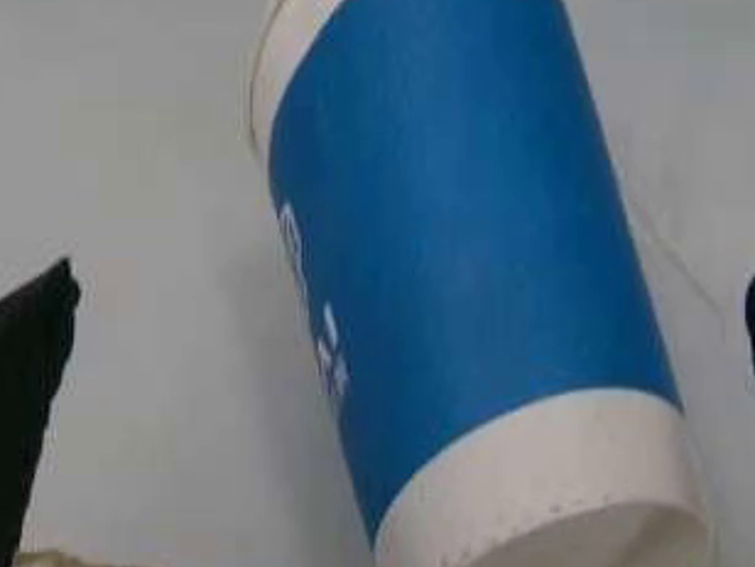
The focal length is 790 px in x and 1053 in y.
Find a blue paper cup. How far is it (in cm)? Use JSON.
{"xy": [489, 349], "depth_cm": 12.3}
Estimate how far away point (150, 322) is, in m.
0.231
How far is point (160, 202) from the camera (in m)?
0.264
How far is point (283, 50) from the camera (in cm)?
15.6
